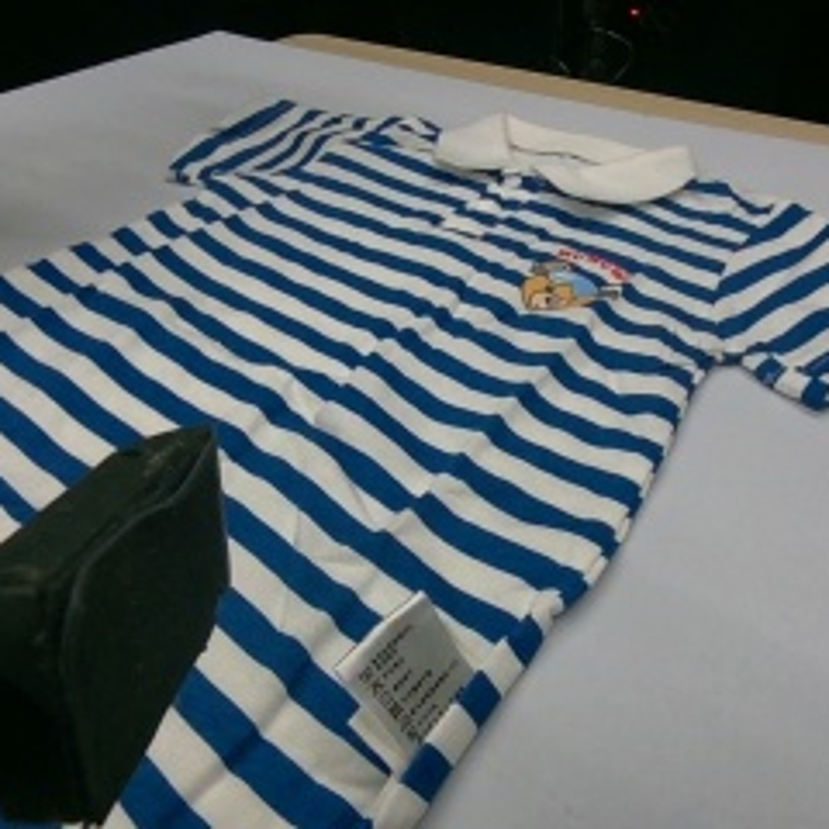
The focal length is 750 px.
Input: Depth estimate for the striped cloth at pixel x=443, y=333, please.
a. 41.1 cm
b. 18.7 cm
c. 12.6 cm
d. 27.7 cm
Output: d
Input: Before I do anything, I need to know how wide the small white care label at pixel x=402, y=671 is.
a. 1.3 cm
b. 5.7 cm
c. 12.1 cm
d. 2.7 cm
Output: d
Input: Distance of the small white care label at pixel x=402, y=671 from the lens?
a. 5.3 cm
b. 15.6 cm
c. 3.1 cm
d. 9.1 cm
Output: b
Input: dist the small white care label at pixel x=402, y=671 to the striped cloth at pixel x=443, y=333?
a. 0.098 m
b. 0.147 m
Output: b
